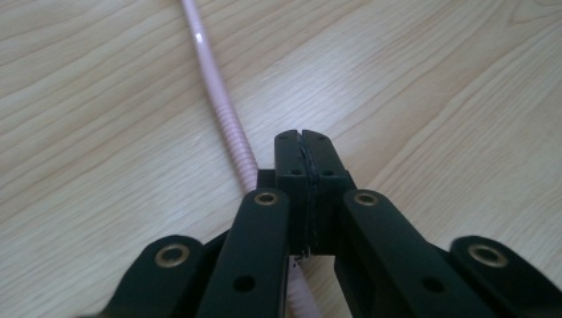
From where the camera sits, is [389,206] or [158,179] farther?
[158,179]

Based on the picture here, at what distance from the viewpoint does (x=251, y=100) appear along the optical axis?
0.408 feet

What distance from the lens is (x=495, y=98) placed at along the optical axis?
0.14 m

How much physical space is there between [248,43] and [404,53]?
0.260 feet

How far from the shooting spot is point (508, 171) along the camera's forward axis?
0.426 ft

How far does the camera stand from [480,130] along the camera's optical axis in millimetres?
136

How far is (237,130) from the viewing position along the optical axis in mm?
115

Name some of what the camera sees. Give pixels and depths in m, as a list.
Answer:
- pink toothbrush [225,113]: 0.118 m

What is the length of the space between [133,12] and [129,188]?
8.4 centimetres

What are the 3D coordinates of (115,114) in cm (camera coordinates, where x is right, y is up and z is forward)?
(-6.6, 1.8, 11.4)

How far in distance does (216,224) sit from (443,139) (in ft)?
0.35

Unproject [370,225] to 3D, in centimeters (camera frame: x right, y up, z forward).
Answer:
(2.0, -1.5, 6.5)

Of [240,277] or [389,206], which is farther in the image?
[389,206]

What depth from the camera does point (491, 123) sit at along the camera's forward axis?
0.14m

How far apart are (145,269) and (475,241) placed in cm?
6.7

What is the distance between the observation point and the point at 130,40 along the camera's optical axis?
0.13 meters

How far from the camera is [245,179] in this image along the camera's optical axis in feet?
0.35

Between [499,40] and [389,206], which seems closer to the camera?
[389,206]
